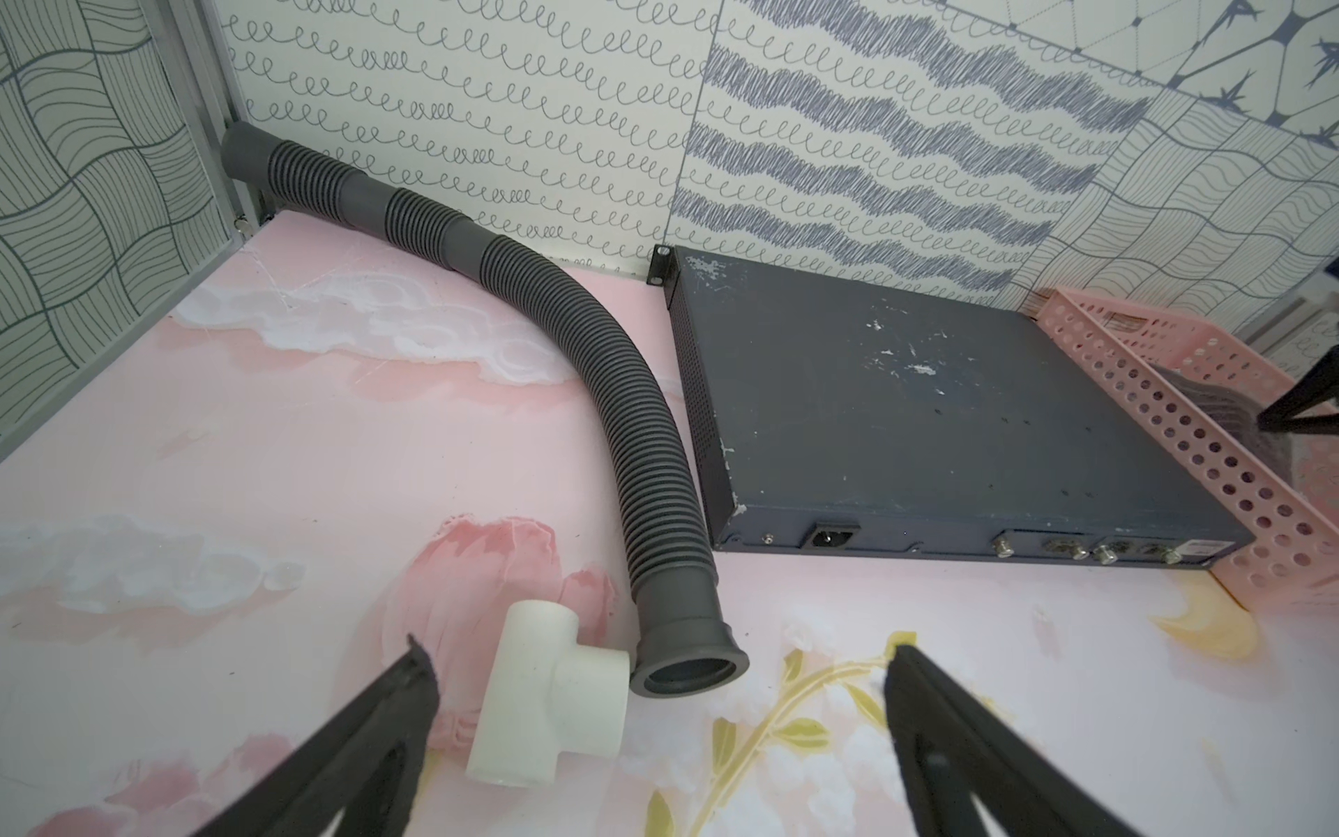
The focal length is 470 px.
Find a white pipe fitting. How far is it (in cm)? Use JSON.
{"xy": [555, 699], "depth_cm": 19.3}
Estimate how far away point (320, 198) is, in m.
0.41
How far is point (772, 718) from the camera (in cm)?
23.8
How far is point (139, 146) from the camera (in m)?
0.35
